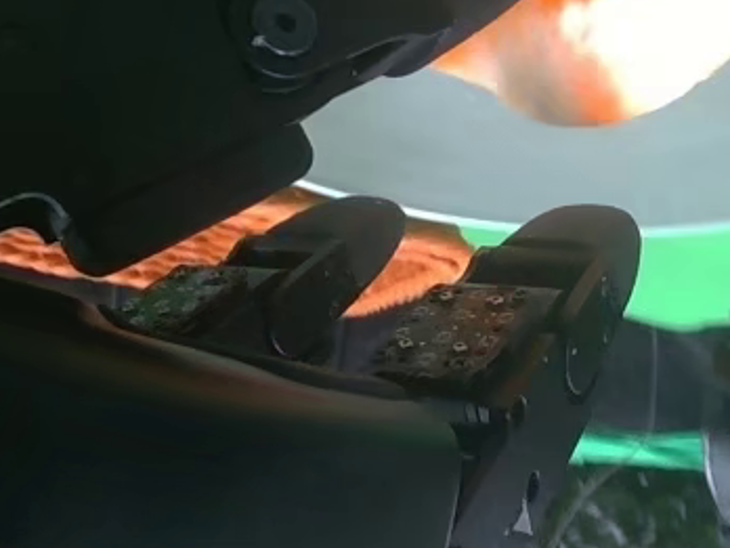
As far as I can tell, the surface at (183, 26) is 76 millimeters from the camera.
The camera is separated from the surface at (458, 150) by 248 millimeters.
The range from the camera to the surface at (66, 385) is 55 millimeters.
Of the surface at (15, 458) and the surface at (712, 108), the lower depth value goes to the surface at (15, 458).
Looking through the camera, the surface at (68, 99) is about 72 millimeters away.
The distance between the lens and the surface at (311, 57) is 82 millimeters.
The distance from the surface at (311, 57) to the surface at (15, 458) is 46 millimeters.
